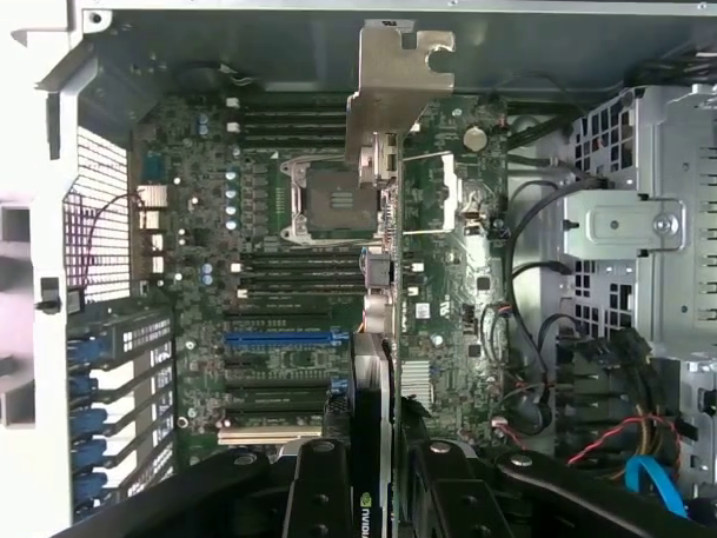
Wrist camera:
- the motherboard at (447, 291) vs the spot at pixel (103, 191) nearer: spot at pixel (103, 191)
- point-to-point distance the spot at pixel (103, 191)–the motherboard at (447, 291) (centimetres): 27.5
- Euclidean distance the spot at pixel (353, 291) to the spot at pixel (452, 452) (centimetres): 29.2
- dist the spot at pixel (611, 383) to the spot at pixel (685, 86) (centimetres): 21.1
